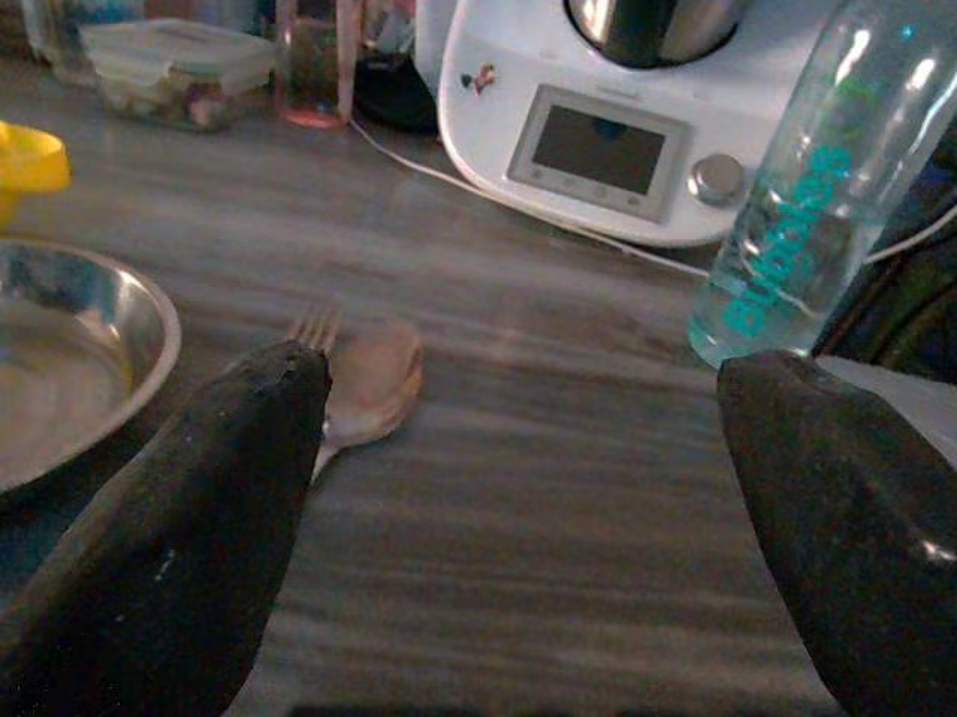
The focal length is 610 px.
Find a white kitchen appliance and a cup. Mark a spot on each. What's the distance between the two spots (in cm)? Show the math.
White kitchen appliance: at (583, 141), depth ≈ 44.9 cm
Cup: at (317, 30), depth ≈ 54.8 cm
Difference in the image plane ≈ 25.9 cm
Depth difference = 54.8 - 44.9 = 9.9 cm
Straight-line distance = √(difference in the image plane² + depth difference²) = √(25.9² + 9.9²) = 27.7 cm
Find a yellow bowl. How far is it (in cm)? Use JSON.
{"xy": [35, 165], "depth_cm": 25.7}
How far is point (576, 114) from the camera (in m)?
0.454
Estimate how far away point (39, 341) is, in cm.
22.8
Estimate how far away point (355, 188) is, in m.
0.454
